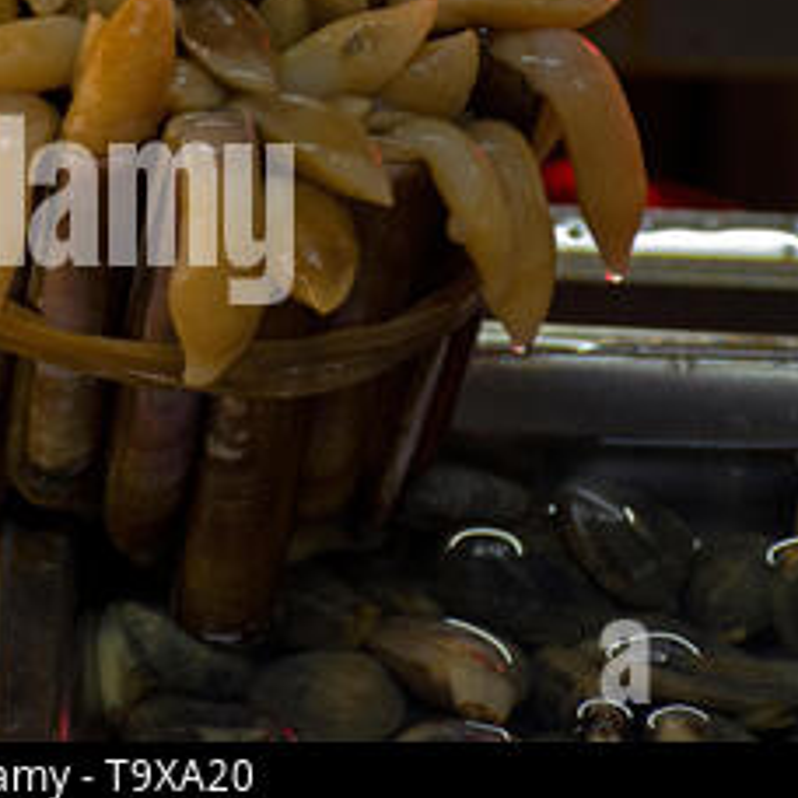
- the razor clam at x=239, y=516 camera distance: 63.7 centimeters
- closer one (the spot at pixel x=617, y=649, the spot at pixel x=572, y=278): The spot at pixel x=617, y=649
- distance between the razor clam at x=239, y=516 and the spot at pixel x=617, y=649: 8.7 centimeters
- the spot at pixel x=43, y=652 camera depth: 62.0 centimeters
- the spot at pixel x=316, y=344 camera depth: 61.5 centimeters
